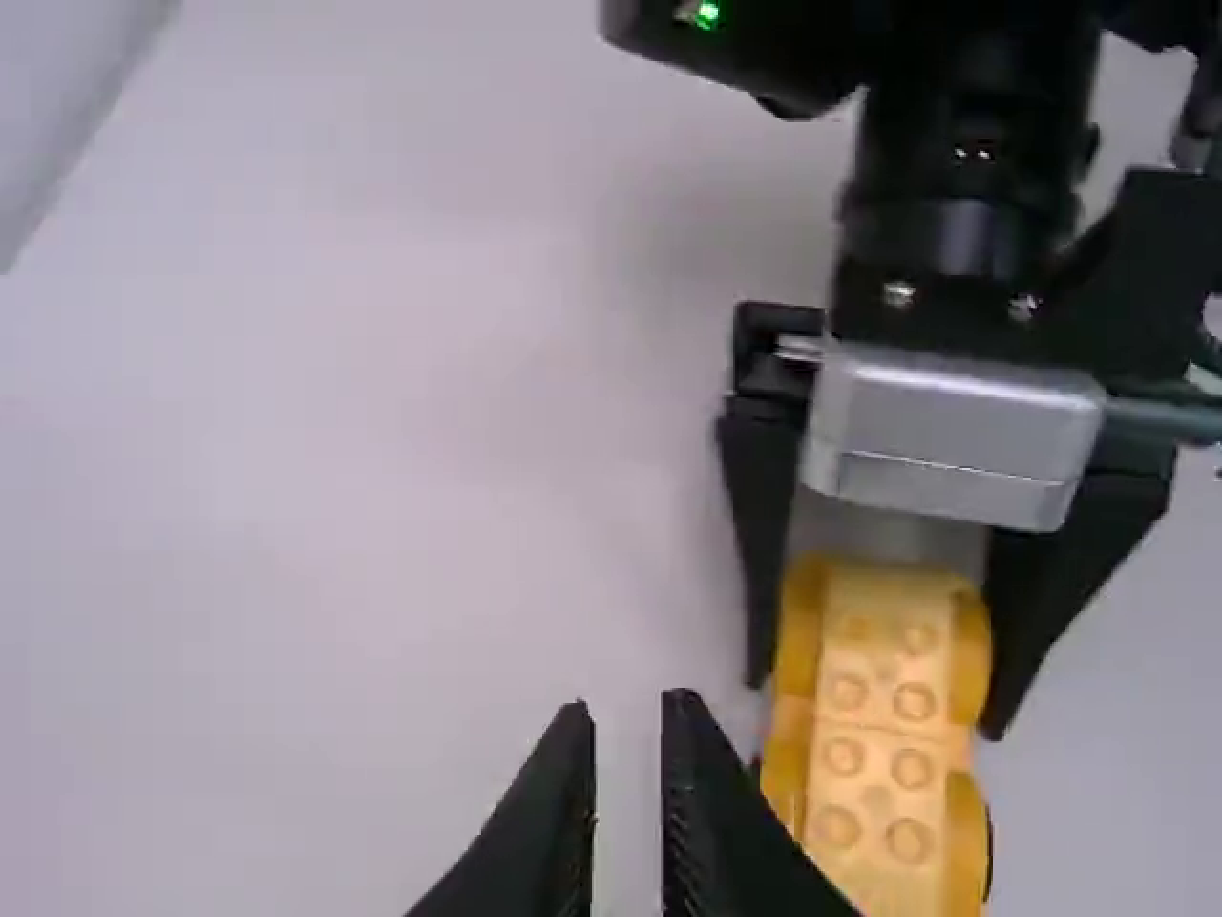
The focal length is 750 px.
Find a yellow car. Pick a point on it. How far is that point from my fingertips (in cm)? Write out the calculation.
Where the fingertips would meet: pixel (631, 736), depth: about 9.5 cm
Yellow car: pixel (881, 746), depth: about 18.0 cm
Ahead = object depth - fingertip depth = 18.0 - 9.5 = 8.5 cm
Right of the fingertips: about 6.1 cm
Down from the fingertips: about 3.4 cm
Straight-line distance = sqrt(ahead^2 + right^2 + down^2) = sqrt(8.5^2 + 6.1^2 + 3.4^2) = 11.0 cm
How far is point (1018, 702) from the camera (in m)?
0.192
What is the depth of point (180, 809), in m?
0.236
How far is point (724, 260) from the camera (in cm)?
28.3
